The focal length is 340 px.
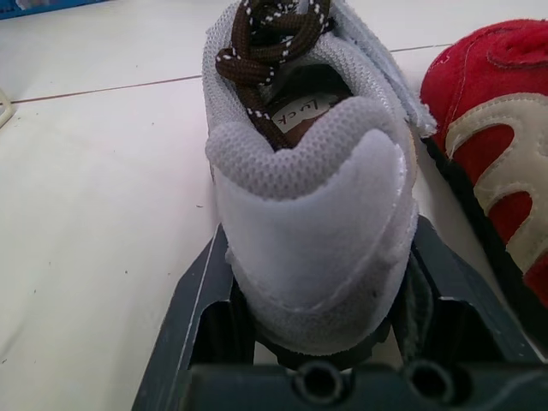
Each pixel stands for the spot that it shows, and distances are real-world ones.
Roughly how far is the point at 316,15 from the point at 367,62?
0.015 metres

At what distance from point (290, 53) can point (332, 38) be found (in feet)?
0.035

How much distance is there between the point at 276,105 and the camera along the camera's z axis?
0.080 m

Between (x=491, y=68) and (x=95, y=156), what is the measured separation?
0.174 meters

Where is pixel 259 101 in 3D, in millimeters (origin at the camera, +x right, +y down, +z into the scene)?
(-4, -23, 74)

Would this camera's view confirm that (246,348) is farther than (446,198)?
No

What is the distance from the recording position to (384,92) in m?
0.070

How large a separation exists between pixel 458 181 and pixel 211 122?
0.335ft

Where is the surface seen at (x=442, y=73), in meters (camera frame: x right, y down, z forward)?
(0.068, -0.054, 0.136)

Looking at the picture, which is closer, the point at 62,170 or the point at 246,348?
the point at 246,348

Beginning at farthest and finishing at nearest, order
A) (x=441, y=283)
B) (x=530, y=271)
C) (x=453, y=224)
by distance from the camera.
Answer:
1. (x=453, y=224)
2. (x=530, y=271)
3. (x=441, y=283)

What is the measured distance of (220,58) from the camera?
0.244 ft

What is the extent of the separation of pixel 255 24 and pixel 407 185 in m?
0.051

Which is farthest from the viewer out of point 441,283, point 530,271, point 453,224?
point 453,224

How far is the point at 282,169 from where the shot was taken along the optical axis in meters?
0.055

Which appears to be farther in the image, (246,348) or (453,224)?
(453,224)

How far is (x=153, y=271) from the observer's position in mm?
116

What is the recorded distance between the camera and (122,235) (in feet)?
0.421

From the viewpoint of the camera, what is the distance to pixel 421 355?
0.062m

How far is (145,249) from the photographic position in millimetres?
123

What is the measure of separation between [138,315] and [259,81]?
0.080m

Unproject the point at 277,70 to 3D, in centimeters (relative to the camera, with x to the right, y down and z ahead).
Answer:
(0.0, -3.1, 7.6)

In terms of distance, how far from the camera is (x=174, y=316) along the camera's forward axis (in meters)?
0.062
